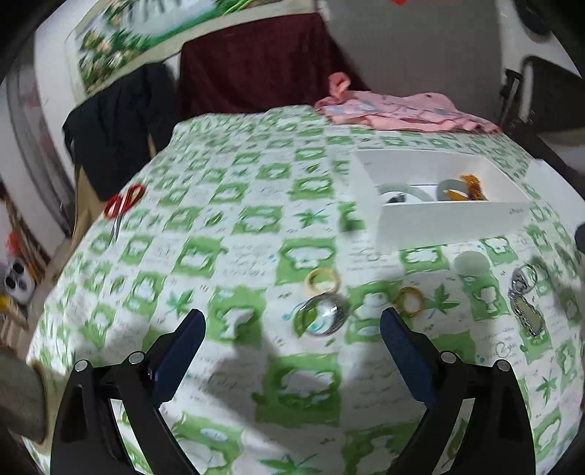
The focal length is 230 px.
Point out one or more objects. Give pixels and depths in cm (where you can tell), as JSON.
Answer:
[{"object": "cream ring", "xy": [322, 280]}, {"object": "pale green disc", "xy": [472, 263], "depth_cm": 14.3}, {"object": "white box", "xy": [450, 227], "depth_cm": 14.8}, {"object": "silver bangle", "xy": [322, 314]}, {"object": "silver-framed jade pendant", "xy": [527, 311]}, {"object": "gold ring", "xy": [411, 300]}]

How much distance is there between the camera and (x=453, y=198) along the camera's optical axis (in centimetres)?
18.6

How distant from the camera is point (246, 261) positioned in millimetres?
174

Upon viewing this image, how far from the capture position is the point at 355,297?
0.14 meters

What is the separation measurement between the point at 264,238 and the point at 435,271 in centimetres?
14.2

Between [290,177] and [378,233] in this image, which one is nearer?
[378,233]

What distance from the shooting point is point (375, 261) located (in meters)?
0.16

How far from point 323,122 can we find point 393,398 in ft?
1.46

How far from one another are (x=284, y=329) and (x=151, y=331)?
101 millimetres

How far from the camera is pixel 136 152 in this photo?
62.2cm

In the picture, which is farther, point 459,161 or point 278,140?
point 278,140

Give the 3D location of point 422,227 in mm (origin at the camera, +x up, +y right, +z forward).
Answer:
(16, 96, 148)

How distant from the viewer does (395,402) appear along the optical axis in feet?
0.30

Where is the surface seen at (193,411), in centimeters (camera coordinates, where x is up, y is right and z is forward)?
(-9.6, -5.9, 9.7)

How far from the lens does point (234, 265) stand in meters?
0.17

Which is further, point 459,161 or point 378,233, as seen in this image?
point 459,161

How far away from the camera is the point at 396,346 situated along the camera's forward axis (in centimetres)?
8.8

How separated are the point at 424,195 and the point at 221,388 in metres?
0.25
